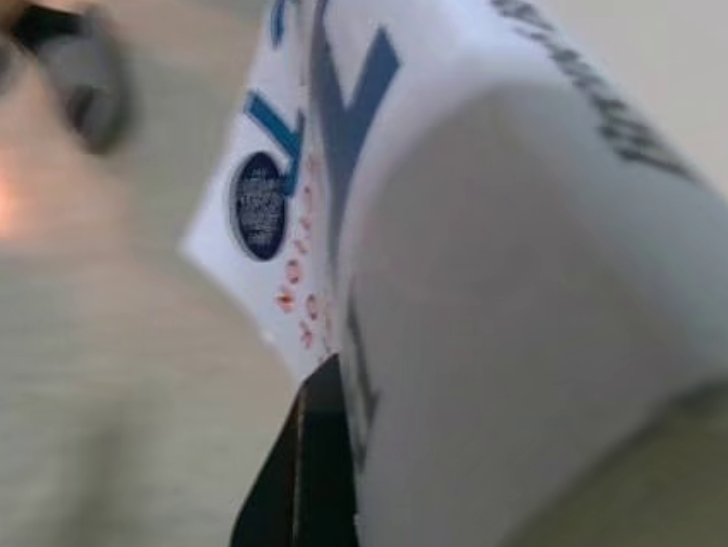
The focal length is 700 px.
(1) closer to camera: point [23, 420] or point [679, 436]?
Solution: point [679, 436]
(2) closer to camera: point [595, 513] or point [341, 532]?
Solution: point [595, 513]
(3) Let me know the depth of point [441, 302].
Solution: ~58 millimetres
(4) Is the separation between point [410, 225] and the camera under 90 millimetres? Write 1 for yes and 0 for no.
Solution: 1
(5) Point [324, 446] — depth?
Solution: ~74 millimetres
